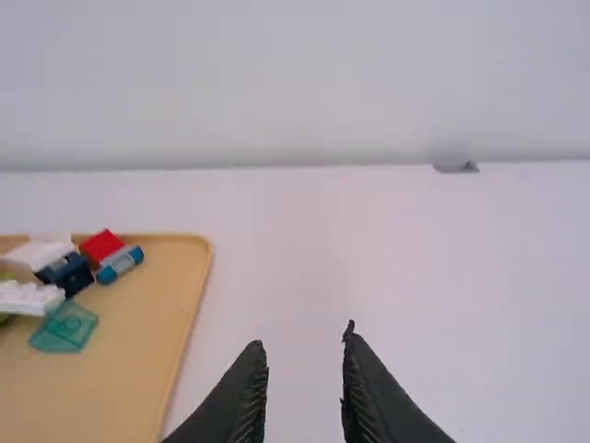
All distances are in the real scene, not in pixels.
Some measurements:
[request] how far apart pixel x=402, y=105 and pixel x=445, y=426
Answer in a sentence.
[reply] The straight-line distance between pixel x=402, y=105 and pixel x=445, y=426 is 17.1 inches.
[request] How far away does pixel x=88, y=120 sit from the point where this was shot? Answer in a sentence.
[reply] Pixel x=88, y=120 has a depth from the camera of 21.0 inches.
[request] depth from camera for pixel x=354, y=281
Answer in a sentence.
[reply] Along the camera's viewing axis, pixel x=354, y=281 is 14.0 inches out.
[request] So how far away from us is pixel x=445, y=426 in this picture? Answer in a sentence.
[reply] In this image, the depth of pixel x=445, y=426 is roughly 9.6 inches.
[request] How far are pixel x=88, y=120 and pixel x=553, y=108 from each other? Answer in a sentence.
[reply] The estimated distance from pixel x=553, y=108 to pixel x=88, y=120 is 27.7 inches.
